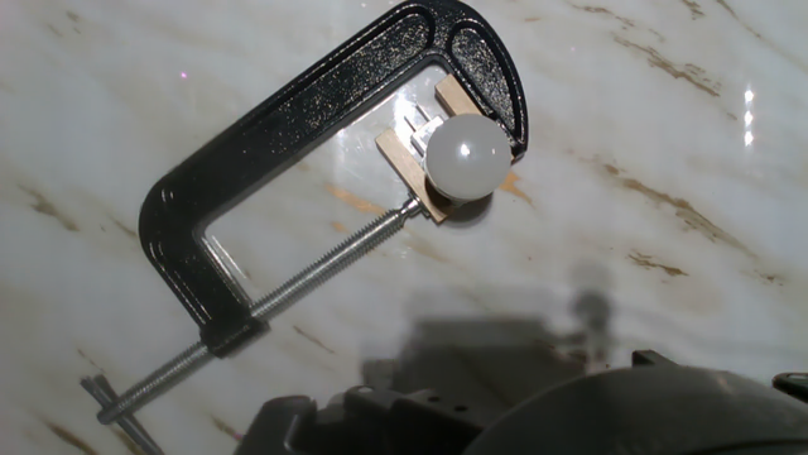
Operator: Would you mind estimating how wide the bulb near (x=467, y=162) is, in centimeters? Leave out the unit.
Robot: 4.9
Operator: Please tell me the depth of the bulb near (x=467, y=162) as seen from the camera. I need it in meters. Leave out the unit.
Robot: 0.314
